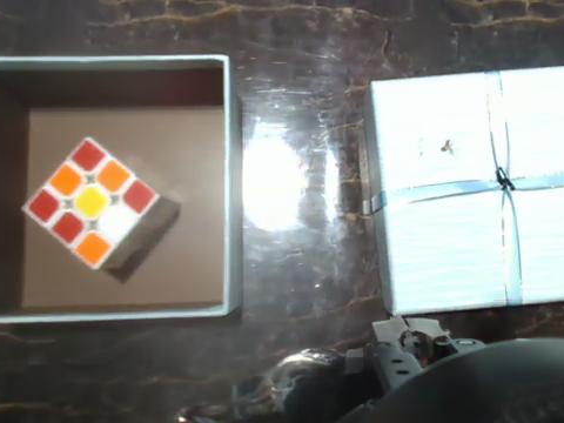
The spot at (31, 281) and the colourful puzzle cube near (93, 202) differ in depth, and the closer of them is the colourful puzzle cube near (93, 202).
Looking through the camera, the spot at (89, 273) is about 14.2 in away.
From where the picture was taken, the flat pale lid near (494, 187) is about 13.0 in away.
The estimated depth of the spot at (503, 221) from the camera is 13.0 in.
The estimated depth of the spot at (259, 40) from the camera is 14.9 in.
